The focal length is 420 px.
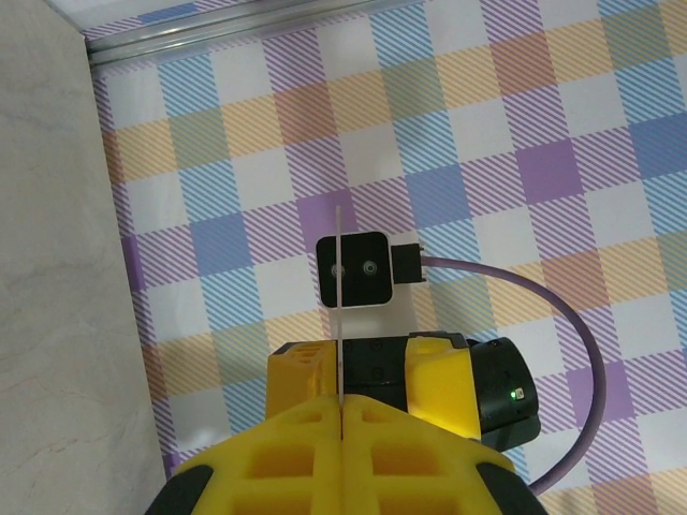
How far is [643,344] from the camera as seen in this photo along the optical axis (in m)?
0.656

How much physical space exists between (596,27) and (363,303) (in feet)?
2.349

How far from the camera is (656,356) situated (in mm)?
655

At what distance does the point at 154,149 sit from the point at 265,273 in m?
0.272

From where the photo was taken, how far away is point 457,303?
0.668 metres

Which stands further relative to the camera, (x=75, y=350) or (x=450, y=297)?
(x=450, y=297)

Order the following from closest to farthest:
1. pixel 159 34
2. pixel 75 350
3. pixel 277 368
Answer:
pixel 277 368, pixel 75 350, pixel 159 34

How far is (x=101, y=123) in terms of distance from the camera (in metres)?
0.684

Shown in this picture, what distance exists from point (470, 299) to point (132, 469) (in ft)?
1.722

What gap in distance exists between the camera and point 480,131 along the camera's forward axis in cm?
67.1

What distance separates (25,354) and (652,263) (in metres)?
0.836

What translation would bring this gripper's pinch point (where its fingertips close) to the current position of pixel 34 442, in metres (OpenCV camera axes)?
(-0.276, 0.132, 0.287)

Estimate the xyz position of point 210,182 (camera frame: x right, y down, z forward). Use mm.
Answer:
(-204, -123, 679)

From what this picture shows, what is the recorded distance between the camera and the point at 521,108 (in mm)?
671

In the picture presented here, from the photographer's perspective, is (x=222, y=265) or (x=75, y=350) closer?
(x=75, y=350)

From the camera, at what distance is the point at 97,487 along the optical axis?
446mm

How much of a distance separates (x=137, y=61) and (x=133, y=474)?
61.4 cm

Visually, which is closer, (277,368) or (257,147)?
(277,368)

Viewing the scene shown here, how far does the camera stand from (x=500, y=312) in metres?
0.665

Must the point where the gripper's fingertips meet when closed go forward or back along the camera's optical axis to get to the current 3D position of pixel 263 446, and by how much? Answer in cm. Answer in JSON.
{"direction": "back", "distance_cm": 2.3}

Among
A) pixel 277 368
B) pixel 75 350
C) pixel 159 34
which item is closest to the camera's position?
pixel 277 368

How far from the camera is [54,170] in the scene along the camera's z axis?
486 mm

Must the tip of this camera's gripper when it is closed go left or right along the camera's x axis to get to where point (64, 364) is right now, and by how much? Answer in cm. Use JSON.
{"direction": "left", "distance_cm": 28.6}

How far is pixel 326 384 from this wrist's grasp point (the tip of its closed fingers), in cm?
9.6

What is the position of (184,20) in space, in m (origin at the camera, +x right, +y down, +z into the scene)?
(-0.238, -0.370, 0.648)

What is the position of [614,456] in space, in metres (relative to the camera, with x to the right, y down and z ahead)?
(0.438, 0.312, 0.658)

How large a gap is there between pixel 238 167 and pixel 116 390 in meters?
0.367
